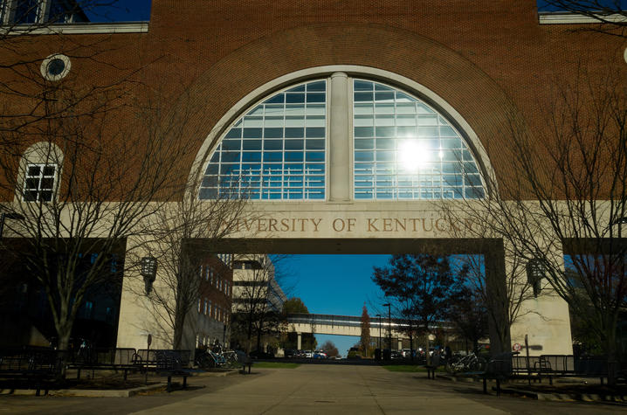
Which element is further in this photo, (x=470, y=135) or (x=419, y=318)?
(x=419, y=318)

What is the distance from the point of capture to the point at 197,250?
924 inches

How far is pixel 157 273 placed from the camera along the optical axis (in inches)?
997

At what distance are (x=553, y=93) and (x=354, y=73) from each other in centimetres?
935

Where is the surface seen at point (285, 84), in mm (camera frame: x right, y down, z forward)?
(-1399, -6260, 28125)

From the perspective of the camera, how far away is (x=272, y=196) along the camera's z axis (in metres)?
26.7

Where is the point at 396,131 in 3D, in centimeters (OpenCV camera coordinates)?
(412, -375, 2733)

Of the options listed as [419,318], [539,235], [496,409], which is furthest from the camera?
[419,318]

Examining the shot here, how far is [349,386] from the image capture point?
58.4 feet

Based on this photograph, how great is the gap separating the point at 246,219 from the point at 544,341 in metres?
14.0

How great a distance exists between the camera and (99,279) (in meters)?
16.9

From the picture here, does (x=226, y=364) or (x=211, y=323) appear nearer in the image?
(x=226, y=364)

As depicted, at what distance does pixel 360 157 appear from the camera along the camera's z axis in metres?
27.1

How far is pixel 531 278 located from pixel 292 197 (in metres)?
11.2

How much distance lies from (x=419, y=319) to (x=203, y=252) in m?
24.1

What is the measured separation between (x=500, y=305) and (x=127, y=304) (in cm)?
1650

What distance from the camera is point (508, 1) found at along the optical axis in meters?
27.8

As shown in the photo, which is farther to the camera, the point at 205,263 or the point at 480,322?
the point at 480,322

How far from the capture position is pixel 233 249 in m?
25.0

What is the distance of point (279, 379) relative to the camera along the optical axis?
69.0 ft

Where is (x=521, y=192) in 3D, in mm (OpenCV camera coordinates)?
(8671, -618, 23031)

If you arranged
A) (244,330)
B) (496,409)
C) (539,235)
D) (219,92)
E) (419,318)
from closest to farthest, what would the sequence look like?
(496,409) → (539,235) → (219,92) → (419,318) → (244,330)

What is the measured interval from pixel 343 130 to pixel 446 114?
205 inches
